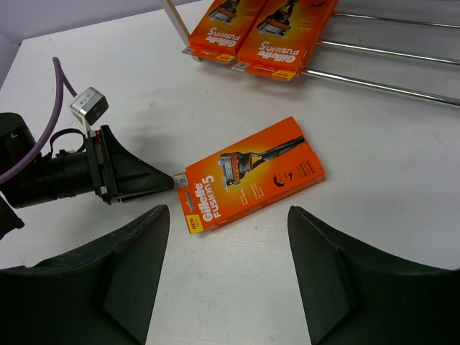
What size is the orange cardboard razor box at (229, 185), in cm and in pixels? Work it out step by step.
Actual size ≈ 19.4 cm
Opposite edges: (183, 207), (310, 147)
Size in pixels = √((310 - 183)² + (207 - 147)²) = 140 px
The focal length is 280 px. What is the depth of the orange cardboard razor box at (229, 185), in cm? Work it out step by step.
Depth = focal length × actual size / size in pixels = 280 × 19.4 / 140 = 38.8 cm
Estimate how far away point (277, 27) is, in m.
0.43
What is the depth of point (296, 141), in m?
0.38
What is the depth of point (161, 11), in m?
0.63
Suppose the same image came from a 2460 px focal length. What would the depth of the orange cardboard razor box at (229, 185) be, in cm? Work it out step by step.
Depth = focal length × actual size / size in pixels = 2460 × 19.4 / 140 = 340.9 cm
